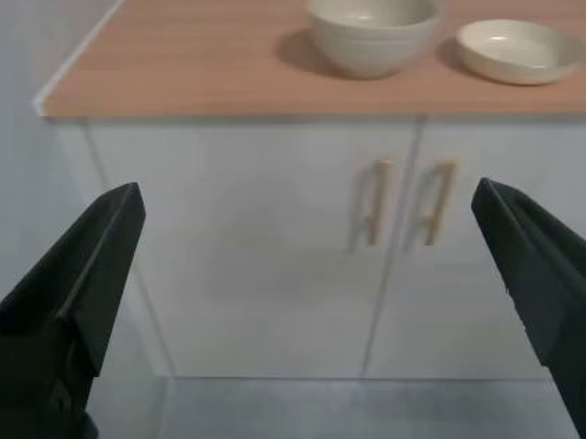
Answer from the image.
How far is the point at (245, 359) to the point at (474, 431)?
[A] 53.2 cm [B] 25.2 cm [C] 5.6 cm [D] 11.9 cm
A

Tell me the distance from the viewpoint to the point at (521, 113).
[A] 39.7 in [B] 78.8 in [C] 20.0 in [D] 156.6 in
C

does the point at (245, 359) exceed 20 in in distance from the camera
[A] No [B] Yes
B

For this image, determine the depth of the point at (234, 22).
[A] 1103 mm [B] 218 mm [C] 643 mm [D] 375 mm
C

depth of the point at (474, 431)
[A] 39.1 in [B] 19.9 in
A

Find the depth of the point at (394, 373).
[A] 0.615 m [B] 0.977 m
B

